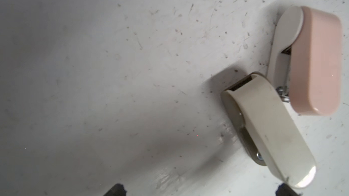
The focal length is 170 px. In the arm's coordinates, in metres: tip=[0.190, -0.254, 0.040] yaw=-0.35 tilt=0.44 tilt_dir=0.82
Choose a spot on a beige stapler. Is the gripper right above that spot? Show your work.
Beige stapler: pixel (267, 126)
Where the gripper would land: (190, 165)
Gap right in the image: about 0.040 m
Gap up in the image: about 0.034 m
Image right, in the arm's axes = (cos(yaw), sin(yaw)) = (cos(-0.35), sin(-0.35)) = (0.939, -0.343)
Image up, in the arm's axes = (-sin(yaw), cos(yaw)) = (0.343, 0.939)
Move = gap right * image right + gap up * image up = 0.040 * (0.939, -0.343) + 0.034 * (0.343, 0.939) = (0.049, 0.018) m
Target = tip + move = (0.190, -0.254) + (0.049, 0.018) = (0.239, -0.236) m
Distance to move = sqrt(0.049^2 + 0.018^2) = 0.052 m
Lined up (within 0.02 m)? 0.052 >= 0.02, so no
